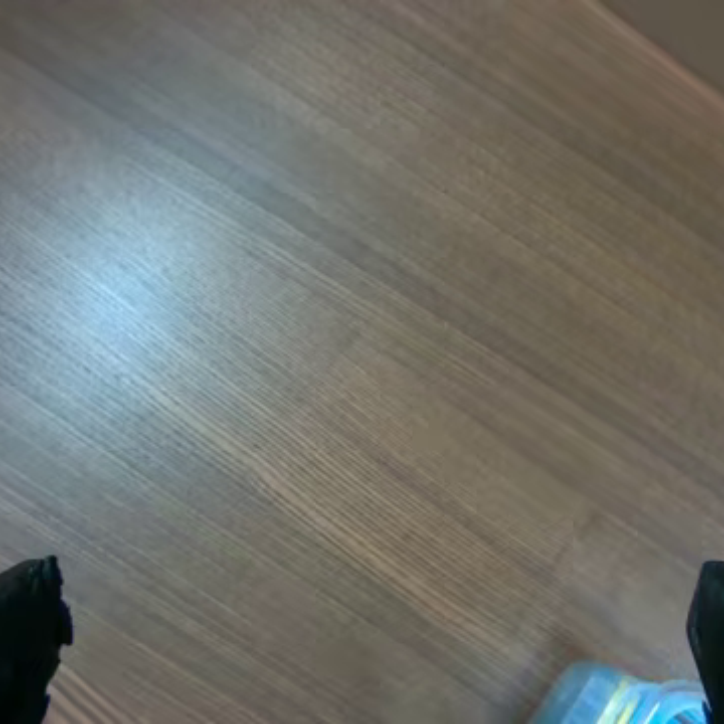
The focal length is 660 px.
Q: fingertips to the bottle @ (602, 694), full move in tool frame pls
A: About 11.4 centimetres right, 23.1 centimetres down and 15.7 centimetres forward.
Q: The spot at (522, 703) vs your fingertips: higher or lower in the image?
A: In the image, the spot at (522, 703) appears lower than the fingertips.
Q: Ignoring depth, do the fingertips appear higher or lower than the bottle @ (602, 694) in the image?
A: The fingertips are higher in the image.
